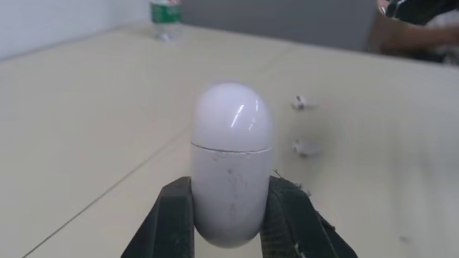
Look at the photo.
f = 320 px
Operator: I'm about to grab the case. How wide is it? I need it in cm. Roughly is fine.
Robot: 2 centimeters
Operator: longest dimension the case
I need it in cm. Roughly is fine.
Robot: 4 centimeters
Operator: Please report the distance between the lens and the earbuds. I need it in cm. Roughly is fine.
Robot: 32 centimeters
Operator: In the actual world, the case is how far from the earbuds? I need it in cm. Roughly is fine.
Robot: 27 centimeters
